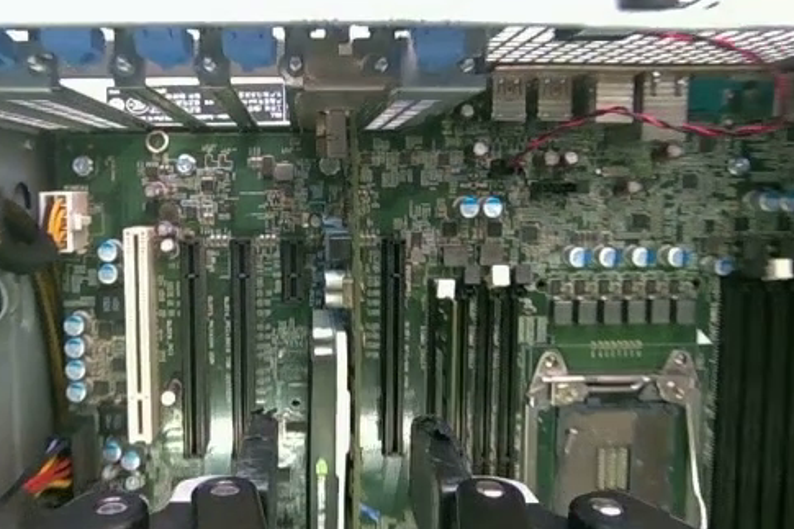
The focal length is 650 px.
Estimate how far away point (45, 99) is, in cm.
16.7
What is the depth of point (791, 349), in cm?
27.0
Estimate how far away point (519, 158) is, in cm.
24.7
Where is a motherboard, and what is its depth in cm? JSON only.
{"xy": [310, 262], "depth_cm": 26.6}
